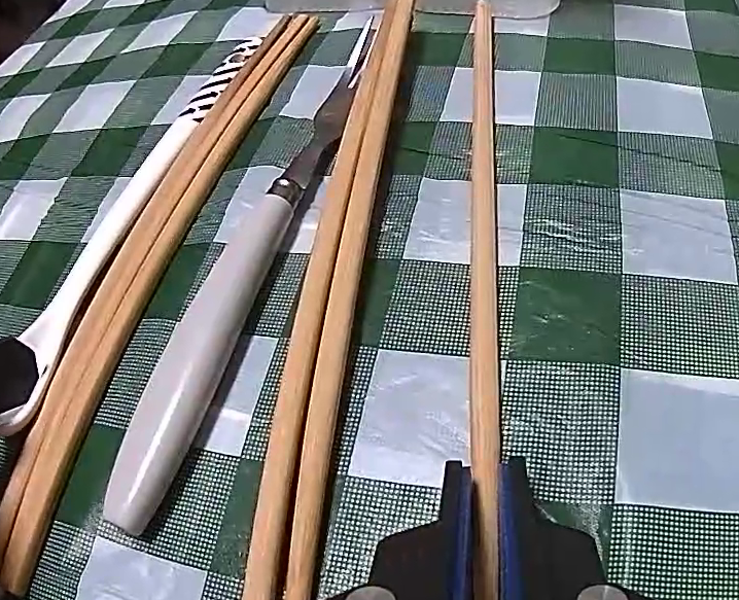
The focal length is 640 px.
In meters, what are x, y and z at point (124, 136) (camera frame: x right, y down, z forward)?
(-0.099, -0.064, 0.233)

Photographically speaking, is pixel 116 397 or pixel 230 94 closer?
pixel 116 397

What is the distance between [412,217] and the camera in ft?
0.575

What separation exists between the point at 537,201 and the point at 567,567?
0.361 ft

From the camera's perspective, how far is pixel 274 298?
0.550 feet

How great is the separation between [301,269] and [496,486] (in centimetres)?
8.1

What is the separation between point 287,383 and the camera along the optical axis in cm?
14.2

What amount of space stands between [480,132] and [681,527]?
0.129 meters

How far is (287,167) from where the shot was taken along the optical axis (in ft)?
0.649

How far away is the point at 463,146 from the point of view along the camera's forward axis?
0.190 metres

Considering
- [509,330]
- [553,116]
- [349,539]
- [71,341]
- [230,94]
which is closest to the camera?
[349,539]

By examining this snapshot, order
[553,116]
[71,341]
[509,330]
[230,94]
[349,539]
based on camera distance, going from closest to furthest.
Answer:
1. [349,539]
2. [509,330]
3. [71,341]
4. [553,116]
5. [230,94]

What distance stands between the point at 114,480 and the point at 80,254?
0.092 metres

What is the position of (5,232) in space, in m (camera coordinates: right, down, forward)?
(-0.143, -0.027, 0.216)

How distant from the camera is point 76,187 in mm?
220

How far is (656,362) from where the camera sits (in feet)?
0.438

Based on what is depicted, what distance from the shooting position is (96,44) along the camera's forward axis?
0.979ft

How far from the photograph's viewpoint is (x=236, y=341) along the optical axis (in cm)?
15.7

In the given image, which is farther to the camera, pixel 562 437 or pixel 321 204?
pixel 321 204

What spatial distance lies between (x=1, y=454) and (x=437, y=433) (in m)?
0.125

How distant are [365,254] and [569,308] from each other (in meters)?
0.056

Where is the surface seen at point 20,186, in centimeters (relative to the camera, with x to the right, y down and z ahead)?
(-14.7, -4.7, 23.1)

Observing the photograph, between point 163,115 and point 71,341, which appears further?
point 163,115
